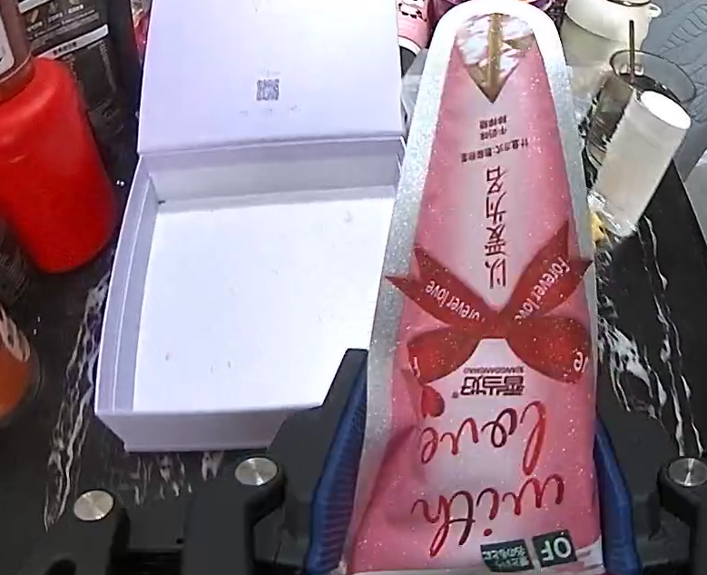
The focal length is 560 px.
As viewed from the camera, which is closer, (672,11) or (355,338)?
(355,338)

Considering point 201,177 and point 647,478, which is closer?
point 647,478

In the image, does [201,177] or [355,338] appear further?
[201,177]

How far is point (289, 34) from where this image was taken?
432 mm

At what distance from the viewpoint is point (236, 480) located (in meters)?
0.084

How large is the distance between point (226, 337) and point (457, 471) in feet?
1.065

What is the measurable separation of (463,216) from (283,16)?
0.406 meters

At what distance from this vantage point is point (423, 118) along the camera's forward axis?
107mm

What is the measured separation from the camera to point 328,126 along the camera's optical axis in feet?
1.406

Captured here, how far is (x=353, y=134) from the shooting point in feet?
1.410

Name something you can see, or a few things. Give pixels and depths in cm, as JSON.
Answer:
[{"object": "open box", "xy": [251, 242], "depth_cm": 44.0}, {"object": "pink pouch", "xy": [487, 333], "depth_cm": 9.1}]

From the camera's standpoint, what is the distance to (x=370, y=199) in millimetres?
465

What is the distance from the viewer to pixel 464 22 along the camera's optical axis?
10.9cm

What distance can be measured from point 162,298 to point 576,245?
371 mm

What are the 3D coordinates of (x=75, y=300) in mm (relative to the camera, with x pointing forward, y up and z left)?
(415, -16, 228)

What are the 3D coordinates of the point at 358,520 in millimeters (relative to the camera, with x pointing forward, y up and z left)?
(93, -41, 0)

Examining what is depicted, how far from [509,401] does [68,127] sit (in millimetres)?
380

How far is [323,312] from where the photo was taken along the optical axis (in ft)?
1.328
